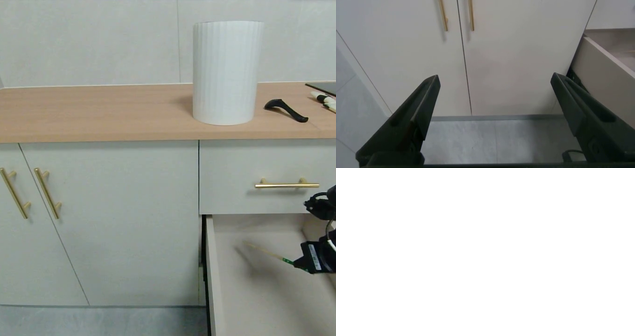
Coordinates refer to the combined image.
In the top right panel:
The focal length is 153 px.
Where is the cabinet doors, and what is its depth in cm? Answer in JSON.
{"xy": [462, 56], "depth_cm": 54.1}
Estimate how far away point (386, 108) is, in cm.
70.9
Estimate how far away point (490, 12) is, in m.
0.449
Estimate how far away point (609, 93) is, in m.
0.434
